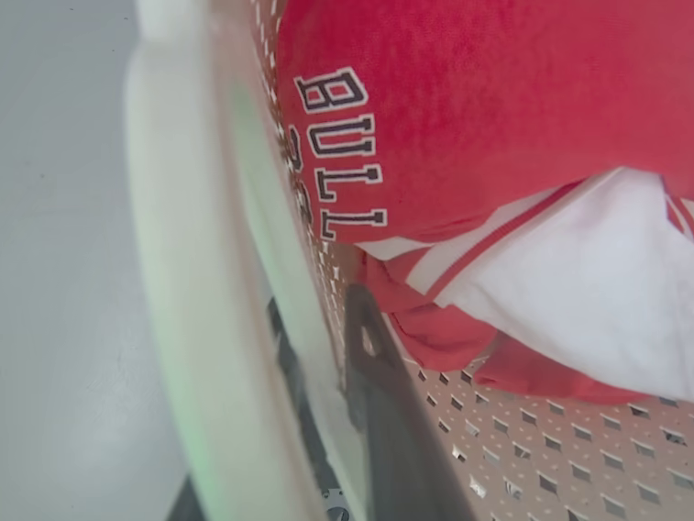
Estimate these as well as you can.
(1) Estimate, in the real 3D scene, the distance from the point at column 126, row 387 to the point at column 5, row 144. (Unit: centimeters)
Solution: ~27.4 centimeters
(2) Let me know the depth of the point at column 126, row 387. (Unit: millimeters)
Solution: ~476 millimeters
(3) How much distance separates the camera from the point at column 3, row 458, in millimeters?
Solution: ~461 millimeters
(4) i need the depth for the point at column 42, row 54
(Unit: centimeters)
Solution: ~41.2 centimeters
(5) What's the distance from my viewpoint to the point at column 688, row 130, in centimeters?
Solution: ~13.5 centimeters
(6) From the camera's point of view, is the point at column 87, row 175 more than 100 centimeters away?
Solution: no
